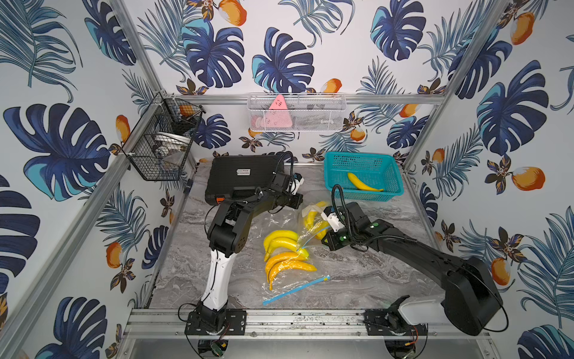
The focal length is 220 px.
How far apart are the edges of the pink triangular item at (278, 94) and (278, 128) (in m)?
0.136
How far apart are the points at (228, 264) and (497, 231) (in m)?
0.840
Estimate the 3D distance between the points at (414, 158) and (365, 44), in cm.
65.0
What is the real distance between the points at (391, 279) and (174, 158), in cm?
94.5
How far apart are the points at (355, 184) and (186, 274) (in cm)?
86.0
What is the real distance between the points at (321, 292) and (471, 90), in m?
0.936
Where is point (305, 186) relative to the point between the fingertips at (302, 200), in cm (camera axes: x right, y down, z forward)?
2.1, -7.0, 11.6
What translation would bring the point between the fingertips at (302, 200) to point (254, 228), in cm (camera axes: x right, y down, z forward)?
-20.7, 11.2, -8.8
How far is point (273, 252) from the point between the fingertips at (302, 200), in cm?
26.7
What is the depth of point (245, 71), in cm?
87.5
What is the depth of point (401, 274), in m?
0.865
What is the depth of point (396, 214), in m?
1.047
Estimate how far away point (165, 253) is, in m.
0.958
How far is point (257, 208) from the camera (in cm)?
67.9
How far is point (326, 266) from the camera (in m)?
0.891
